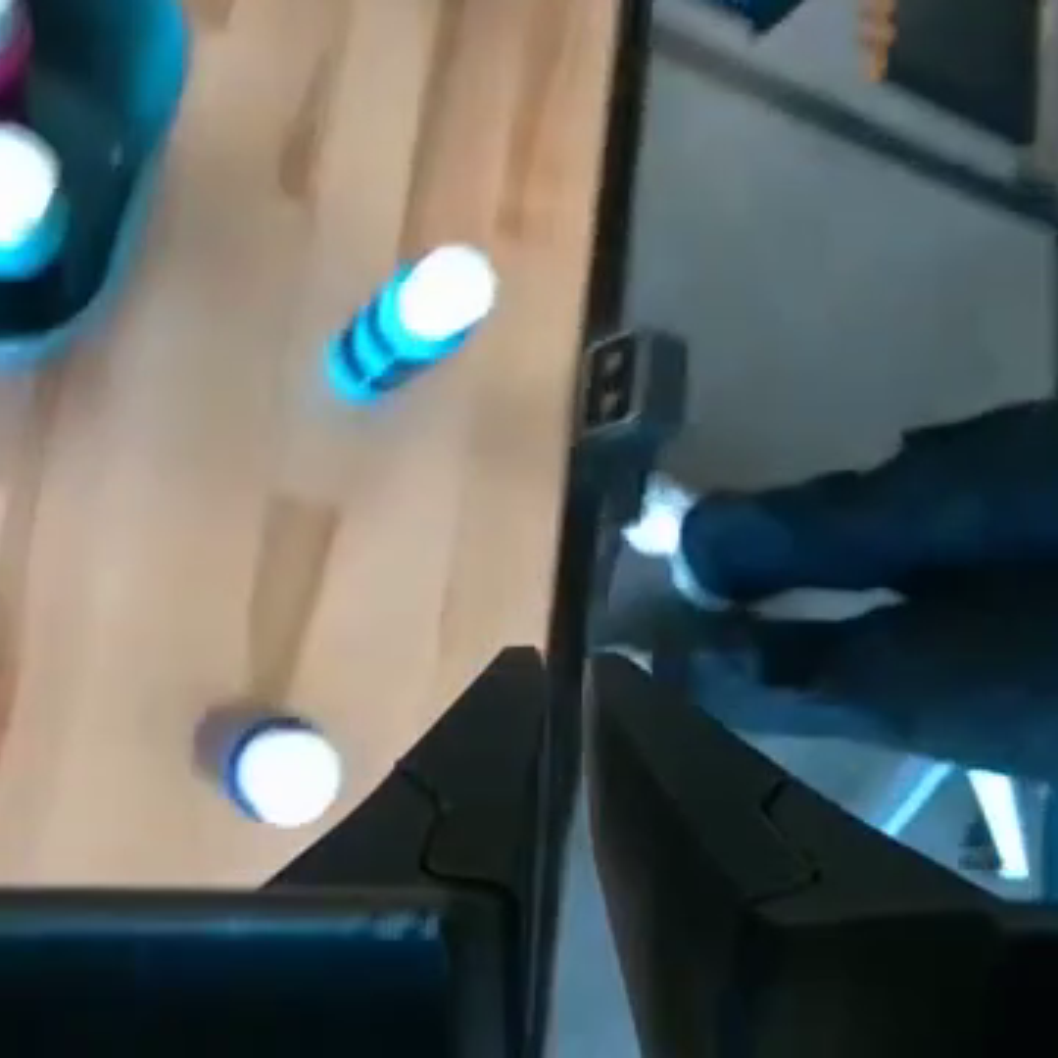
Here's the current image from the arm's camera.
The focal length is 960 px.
The white cap at (4, 163) lies at a distance from the small blue bottle at (427, 310) of about 5 in.
Depth-wise, of the small blue bottle at (427, 310) and the white cap at (4, 163), the nearer is the white cap.
